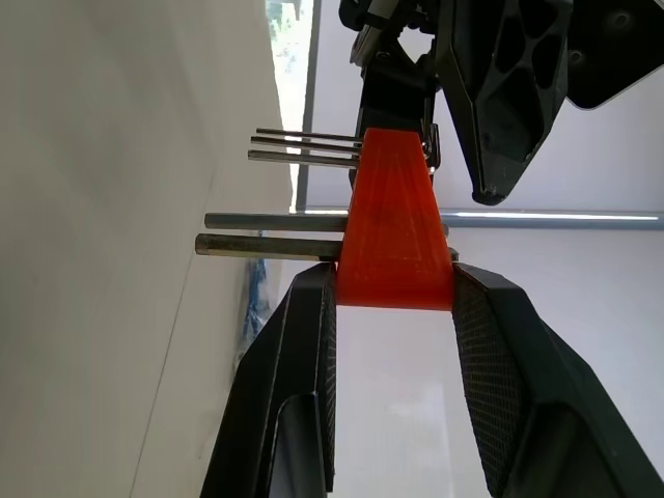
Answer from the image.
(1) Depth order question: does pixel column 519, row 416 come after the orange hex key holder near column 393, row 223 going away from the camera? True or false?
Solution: False
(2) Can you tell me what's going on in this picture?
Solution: Two black gripper fingers hold a red-orange holder with several metal rods sticking out to the left, in front of pale, plain surfaces.
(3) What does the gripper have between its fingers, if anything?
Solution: A red-orange holder with metal rods
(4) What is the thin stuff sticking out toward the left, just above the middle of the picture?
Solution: Thin metal rods, like hex keys
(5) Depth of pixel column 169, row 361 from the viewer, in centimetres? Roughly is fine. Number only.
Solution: 30
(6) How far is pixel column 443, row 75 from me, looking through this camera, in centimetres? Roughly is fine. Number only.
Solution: 10
